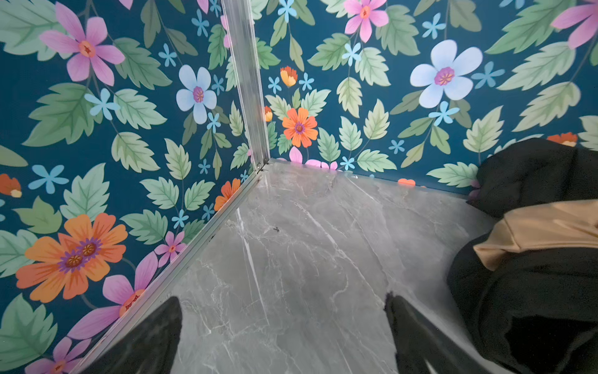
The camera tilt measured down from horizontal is 39°.
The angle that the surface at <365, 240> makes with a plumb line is 90°.
